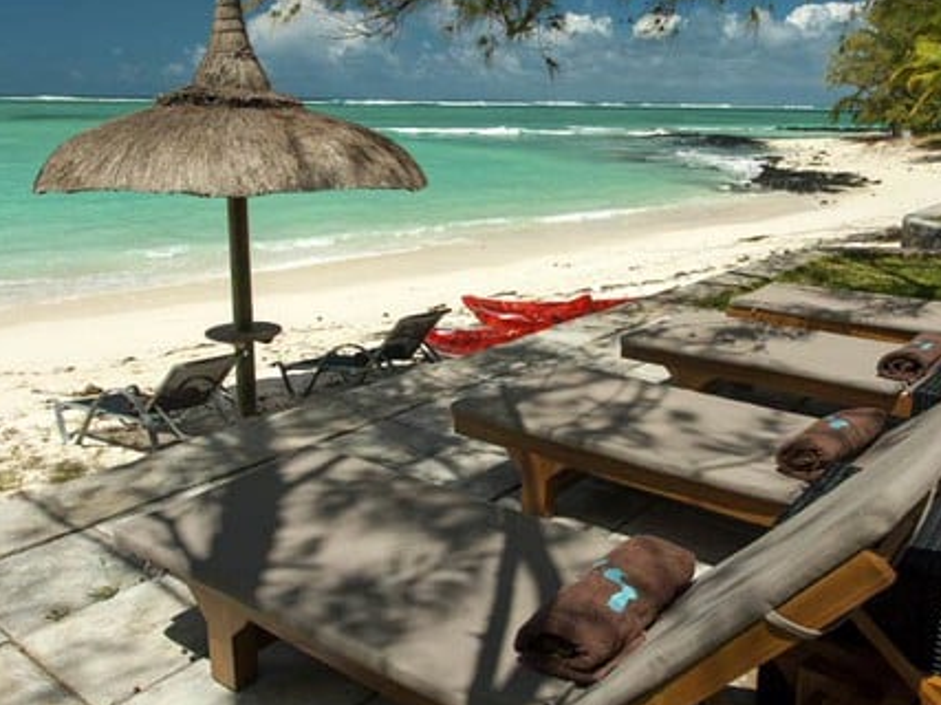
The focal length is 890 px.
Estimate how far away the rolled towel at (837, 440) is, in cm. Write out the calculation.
Opposite edges: (778, 471), (884, 411)
Real size ≈ 41.6 cm
Size in pixels = √((884 - 778)² + (471 - 411)²) = 122 px
Depth = focal length · real size / size in pixels = 890 · 41.6 / 122 = 303.5 cm
